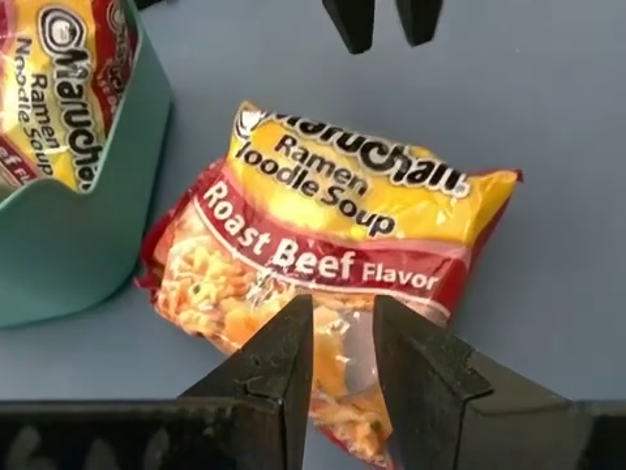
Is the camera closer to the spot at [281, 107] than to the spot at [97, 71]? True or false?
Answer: false
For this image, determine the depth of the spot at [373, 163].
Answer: 150 millimetres
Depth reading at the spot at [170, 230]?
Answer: 160 millimetres
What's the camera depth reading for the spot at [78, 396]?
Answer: 185 millimetres
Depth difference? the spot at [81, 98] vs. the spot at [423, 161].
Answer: 54 millimetres
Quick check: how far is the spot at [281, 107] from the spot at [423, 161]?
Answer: 132 millimetres
